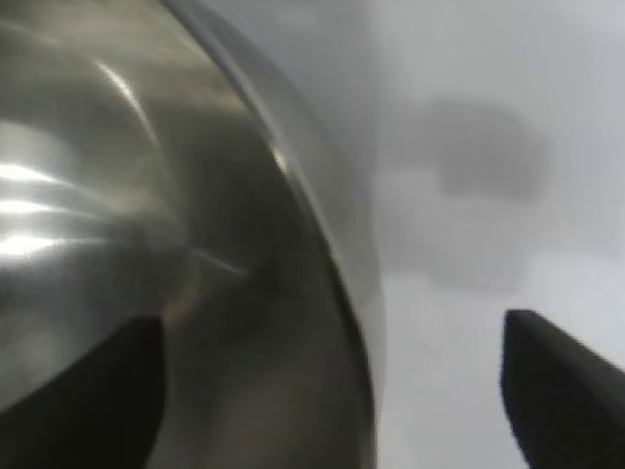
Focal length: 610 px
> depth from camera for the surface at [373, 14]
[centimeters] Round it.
19 centimeters.
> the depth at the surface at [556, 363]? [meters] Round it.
0.10 meters.
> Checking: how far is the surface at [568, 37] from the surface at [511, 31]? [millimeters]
16 millimeters.
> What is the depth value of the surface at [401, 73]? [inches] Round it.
8 inches.
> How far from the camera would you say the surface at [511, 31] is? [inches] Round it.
7 inches.
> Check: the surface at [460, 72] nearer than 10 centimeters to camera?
Nope.
